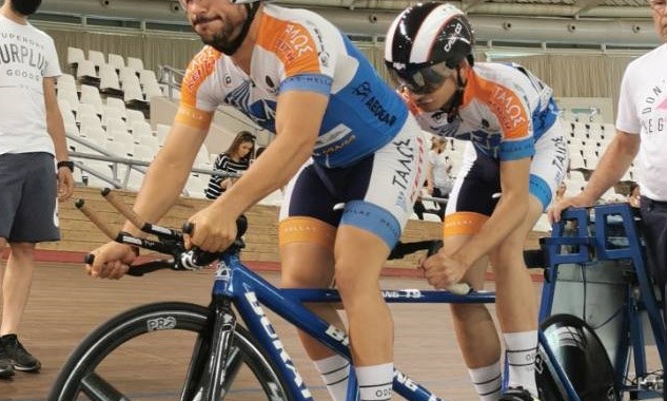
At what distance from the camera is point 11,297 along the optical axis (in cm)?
406

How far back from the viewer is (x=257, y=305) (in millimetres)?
2244

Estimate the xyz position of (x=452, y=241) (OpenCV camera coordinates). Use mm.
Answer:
(357, 123, 3214)

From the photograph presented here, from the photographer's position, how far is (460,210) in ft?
10.8

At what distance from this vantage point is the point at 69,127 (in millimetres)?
12084

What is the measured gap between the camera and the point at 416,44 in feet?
9.15

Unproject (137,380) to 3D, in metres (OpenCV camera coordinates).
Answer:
(-0.55, 0.51, 2.94)

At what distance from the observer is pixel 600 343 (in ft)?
10.7

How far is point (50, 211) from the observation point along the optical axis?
13.7 ft

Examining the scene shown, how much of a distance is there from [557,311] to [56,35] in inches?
643

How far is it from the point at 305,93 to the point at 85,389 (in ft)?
2.59

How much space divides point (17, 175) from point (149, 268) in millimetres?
2120

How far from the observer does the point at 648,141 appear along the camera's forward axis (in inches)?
130

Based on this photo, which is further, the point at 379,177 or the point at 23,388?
the point at 23,388

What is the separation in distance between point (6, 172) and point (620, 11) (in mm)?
22118

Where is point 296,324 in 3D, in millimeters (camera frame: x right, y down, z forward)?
(-87, 289, 2450)

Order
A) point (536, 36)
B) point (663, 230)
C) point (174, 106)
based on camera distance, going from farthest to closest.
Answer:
point (536, 36) → point (174, 106) → point (663, 230)

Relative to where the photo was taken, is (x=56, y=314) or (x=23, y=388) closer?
(x=23, y=388)

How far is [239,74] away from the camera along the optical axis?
8.21 ft

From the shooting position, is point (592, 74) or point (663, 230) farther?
point (592, 74)

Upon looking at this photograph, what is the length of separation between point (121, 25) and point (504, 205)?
17645mm

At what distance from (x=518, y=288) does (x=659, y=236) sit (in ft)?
1.82

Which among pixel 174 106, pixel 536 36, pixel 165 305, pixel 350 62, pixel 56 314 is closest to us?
pixel 165 305
